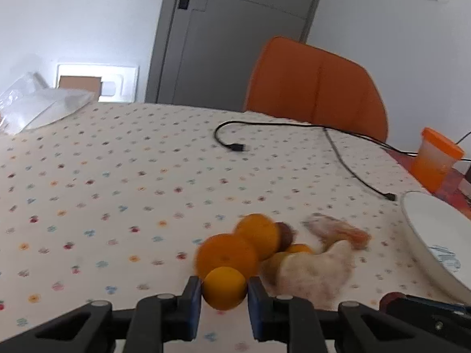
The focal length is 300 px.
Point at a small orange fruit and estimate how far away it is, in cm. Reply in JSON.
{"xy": [225, 287], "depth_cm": 13.4}
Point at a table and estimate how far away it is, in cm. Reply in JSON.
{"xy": [68, 205], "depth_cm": 24.1}
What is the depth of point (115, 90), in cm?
150.2
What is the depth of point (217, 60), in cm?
157.8
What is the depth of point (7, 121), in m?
0.295
